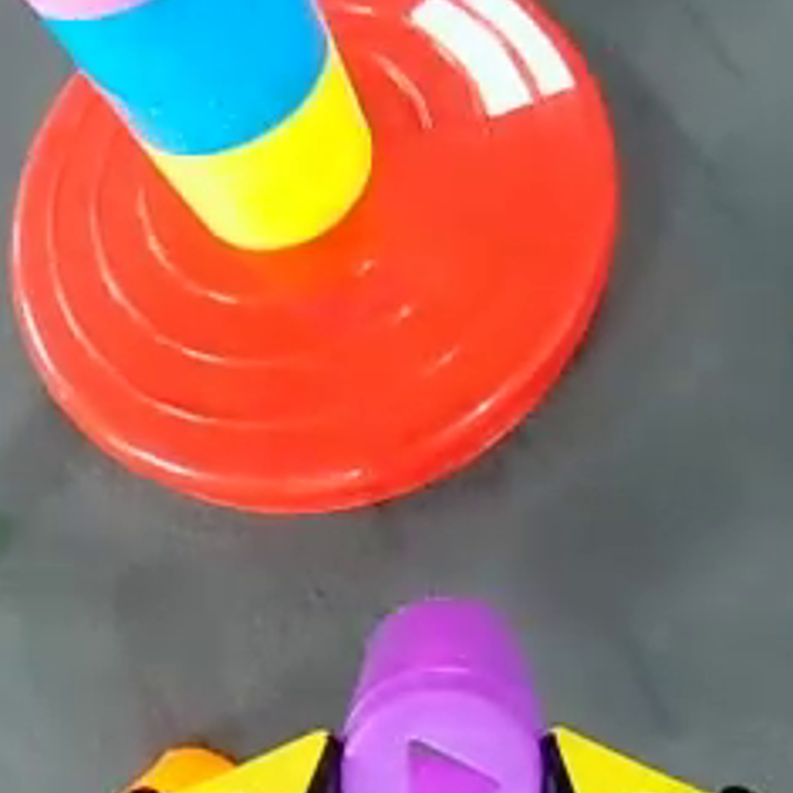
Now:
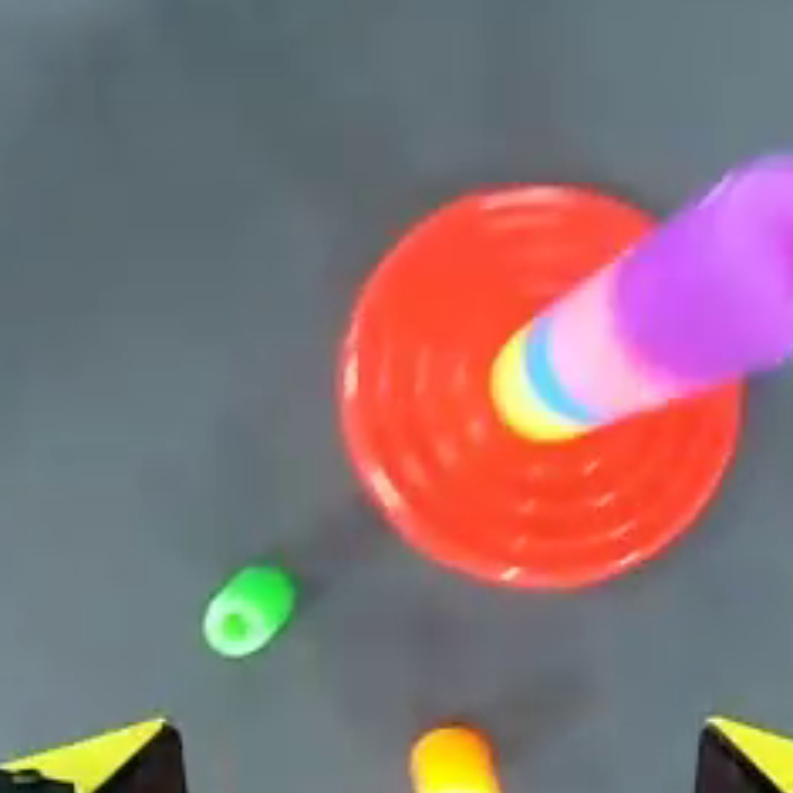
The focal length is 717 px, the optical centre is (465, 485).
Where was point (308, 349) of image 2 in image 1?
[11, 222]
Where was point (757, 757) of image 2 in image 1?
on the gripper
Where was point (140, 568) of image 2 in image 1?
out of view
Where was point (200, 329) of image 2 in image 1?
out of view
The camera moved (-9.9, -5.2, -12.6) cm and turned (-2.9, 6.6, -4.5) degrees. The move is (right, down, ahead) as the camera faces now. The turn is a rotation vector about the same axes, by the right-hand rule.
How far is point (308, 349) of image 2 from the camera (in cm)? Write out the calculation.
Same point in image 1: (11, 222)
Lens distortion: too large to triangulate
Depth by eye ~ 29.6 cm
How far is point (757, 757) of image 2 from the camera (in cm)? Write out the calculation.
Same point in image 1: it moves with the camera, so can't triangulate
Depth by eye ~ 9.2 cm
